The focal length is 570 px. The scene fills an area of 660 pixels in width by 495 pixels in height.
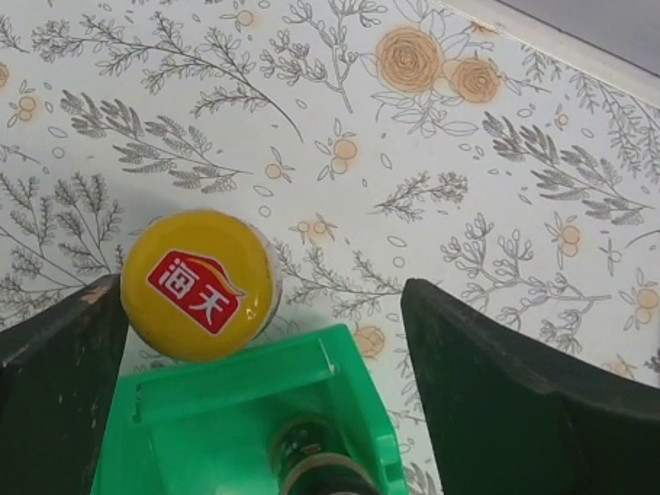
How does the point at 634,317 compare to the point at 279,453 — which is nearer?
the point at 279,453

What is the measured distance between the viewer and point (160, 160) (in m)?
0.303

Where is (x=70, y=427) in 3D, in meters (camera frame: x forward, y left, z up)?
(0.106, 0.050, -0.035)

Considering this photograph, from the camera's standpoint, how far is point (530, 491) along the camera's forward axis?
0.083 metres

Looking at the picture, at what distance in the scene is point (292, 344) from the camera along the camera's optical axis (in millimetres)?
276

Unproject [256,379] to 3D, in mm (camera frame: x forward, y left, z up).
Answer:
(265, 35, -61)

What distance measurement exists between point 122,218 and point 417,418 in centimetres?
19.3

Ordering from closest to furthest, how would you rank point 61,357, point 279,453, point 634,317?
point 61,357, point 279,453, point 634,317

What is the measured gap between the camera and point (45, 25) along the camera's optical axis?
296 mm

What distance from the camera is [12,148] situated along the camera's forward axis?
0.950 ft

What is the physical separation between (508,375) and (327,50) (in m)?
0.269

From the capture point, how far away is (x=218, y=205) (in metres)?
0.307

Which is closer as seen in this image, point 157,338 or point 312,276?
point 157,338

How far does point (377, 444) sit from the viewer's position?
0.236m

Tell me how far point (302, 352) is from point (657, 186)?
23.5 cm

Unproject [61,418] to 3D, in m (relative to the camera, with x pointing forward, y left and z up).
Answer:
(0.102, 0.050, -0.032)

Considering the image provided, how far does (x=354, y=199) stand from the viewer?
0.320 meters

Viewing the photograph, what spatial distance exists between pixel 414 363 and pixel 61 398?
8.3 centimetres

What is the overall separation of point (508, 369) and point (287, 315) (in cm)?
22.6

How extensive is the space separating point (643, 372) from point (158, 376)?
269 millimetres

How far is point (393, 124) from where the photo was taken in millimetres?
326

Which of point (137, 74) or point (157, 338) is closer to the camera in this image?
point (157, 338)

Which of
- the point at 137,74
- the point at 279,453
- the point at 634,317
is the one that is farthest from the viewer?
the point at 634,317
